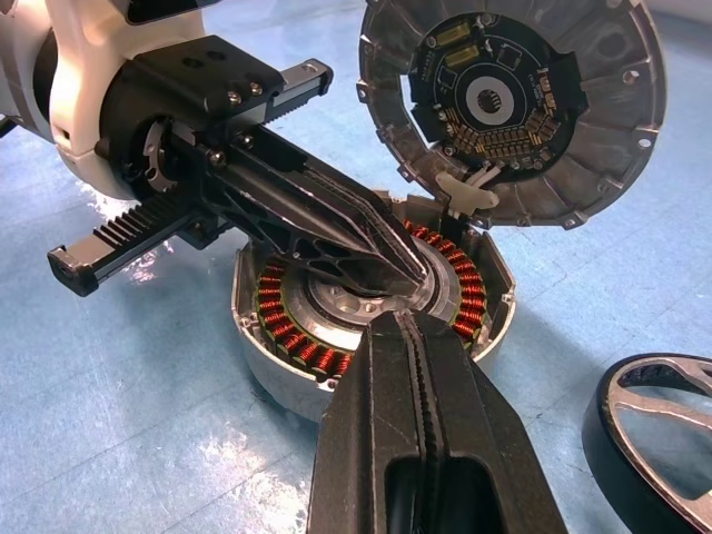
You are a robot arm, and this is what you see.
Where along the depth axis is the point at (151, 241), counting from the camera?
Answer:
0.132 meters.
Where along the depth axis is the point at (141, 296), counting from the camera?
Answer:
0.185 meters.
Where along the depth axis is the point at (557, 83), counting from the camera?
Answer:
0.115 meters.
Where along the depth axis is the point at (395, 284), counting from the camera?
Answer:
0.138 meters.
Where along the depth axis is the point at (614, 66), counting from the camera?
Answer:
0.101 meters.
